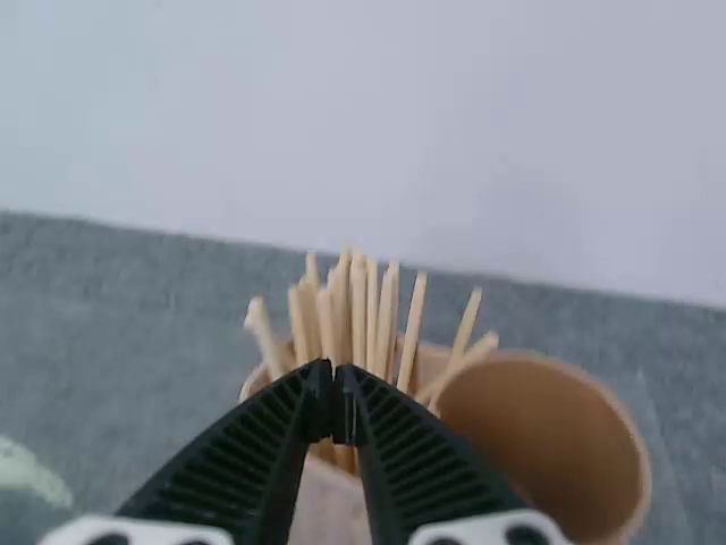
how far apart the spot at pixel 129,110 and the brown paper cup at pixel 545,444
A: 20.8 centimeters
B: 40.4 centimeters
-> B
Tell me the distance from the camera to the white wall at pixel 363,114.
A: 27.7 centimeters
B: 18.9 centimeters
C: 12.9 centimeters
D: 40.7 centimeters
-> D
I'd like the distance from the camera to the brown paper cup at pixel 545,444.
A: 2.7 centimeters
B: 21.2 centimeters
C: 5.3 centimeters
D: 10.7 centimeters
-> B
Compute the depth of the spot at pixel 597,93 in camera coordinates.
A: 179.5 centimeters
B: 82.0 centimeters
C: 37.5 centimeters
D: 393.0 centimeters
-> C
